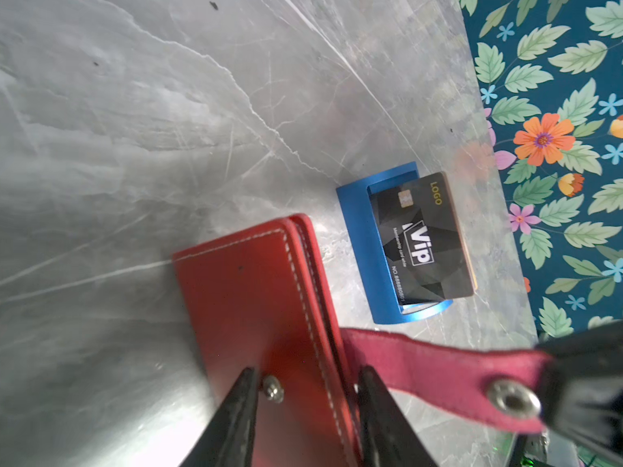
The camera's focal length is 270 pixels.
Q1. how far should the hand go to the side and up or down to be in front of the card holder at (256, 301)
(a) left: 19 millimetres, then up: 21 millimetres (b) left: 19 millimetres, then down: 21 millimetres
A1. (a) left: 19 millimetres, then up: 21 millimetres

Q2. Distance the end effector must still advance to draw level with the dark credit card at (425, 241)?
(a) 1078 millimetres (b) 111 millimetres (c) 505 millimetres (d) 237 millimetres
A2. (b) 111 millimetres

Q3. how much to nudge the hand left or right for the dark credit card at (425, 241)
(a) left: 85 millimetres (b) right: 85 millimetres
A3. (b) right: 85 millimetres

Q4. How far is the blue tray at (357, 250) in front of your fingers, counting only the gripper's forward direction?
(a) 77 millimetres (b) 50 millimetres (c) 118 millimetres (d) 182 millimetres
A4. (c) 118 millimetres

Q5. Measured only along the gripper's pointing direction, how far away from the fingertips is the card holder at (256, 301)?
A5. 15 millimetres

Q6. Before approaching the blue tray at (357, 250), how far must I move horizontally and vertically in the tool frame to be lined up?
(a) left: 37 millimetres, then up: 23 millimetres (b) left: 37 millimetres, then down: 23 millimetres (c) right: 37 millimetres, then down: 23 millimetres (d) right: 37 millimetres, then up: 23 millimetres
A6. (c) right: 37 millimetres, then down: 23 millimetres

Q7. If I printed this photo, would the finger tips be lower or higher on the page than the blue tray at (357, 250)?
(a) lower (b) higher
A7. (a) lower

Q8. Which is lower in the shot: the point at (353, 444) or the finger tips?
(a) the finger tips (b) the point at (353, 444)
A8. (b) the point at (353, 444)

